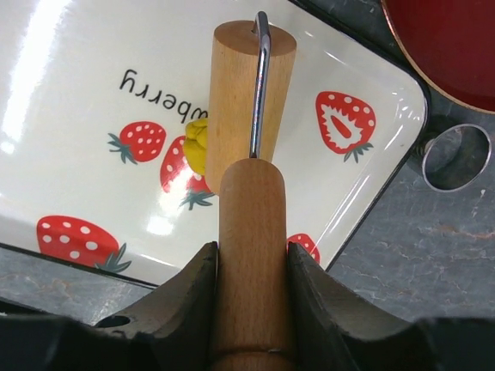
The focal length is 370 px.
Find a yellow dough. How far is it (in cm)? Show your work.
Location: (194, 143)
Opposite edges: (193, 170), (197, 120)
Size in pixels = sqrt((197 - 193)^2 + (170 - 120)^2) = 50 px
Real size: about 3.9 cm
Depth = focal length * real size / size in pixels = 370 * 3.9 / 50 = 28.9 cm
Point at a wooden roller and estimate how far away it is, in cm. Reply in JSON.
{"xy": [235, 39], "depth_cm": 17.1}
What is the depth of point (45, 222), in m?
0.307
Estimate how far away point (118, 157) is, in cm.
29.1
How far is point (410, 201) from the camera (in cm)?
36.1
